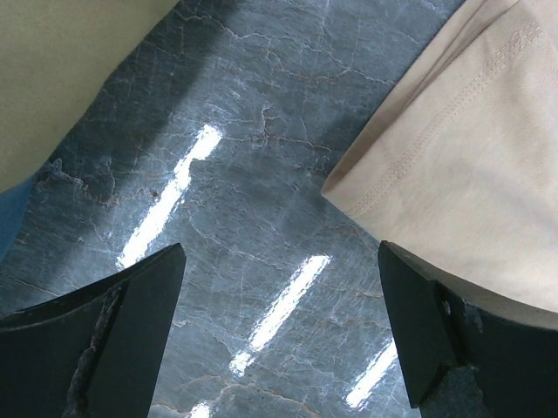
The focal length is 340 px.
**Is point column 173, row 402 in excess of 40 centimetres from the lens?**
No.

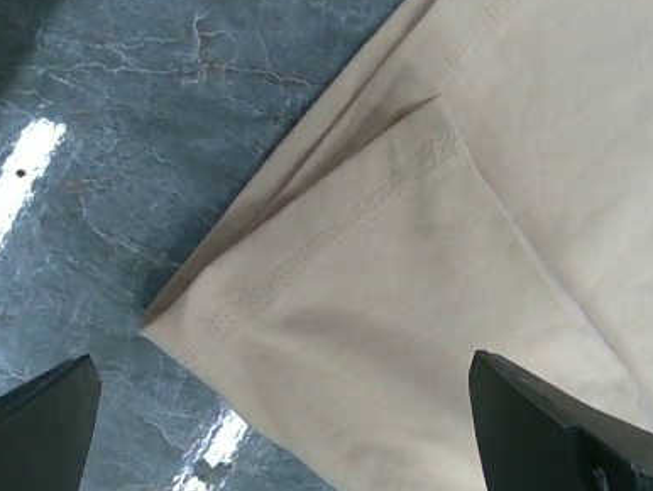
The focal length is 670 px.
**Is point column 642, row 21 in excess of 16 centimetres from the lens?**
Yes.

